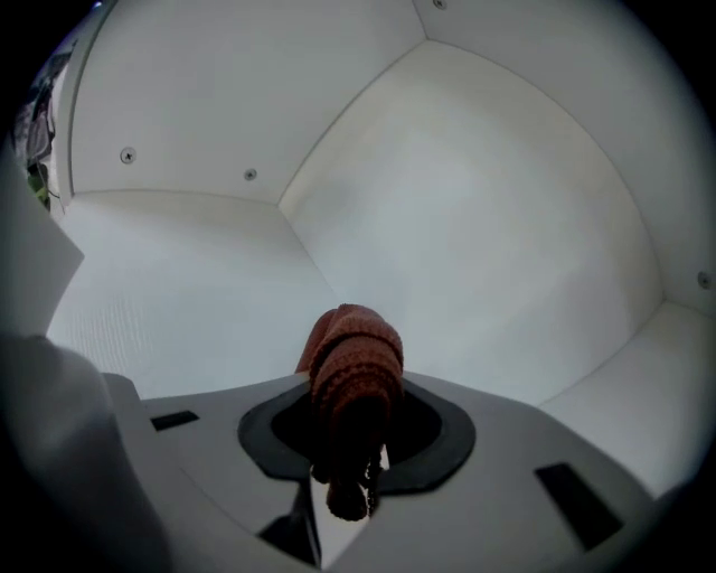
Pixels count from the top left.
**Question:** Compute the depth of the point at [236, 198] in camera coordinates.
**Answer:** Roughly 16.2 cm.

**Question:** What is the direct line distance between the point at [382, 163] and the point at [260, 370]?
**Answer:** The distance is about 20.2 cm.

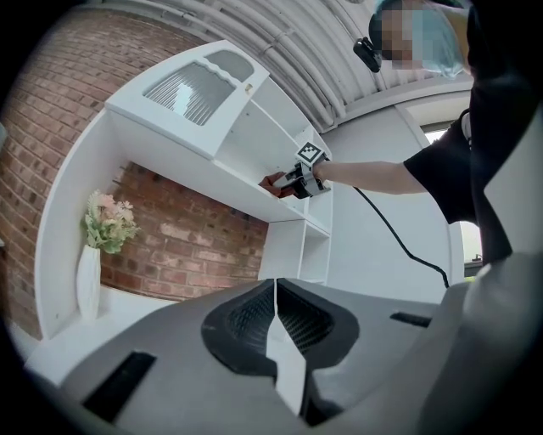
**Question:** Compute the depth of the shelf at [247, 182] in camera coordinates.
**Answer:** Roughly 34.6 cm.

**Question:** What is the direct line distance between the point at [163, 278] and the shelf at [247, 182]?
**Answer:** The distance is about 50.2 cm.

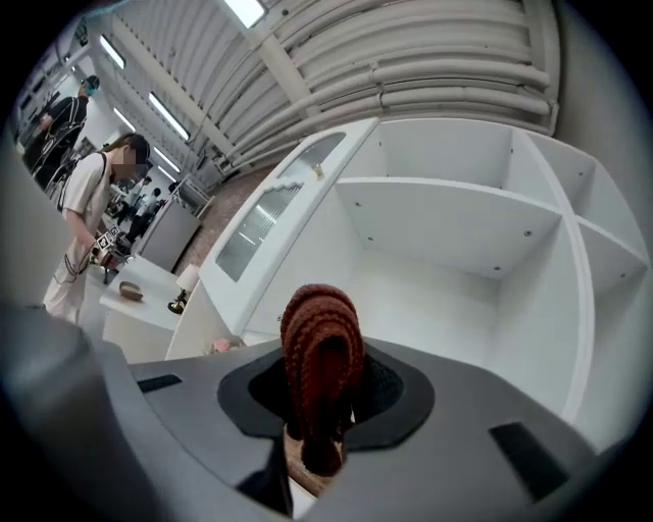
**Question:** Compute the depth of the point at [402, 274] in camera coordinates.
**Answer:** Roughly 38.0 cm.

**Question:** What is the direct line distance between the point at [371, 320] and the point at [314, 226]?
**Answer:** The distance is about 26.1 cm.

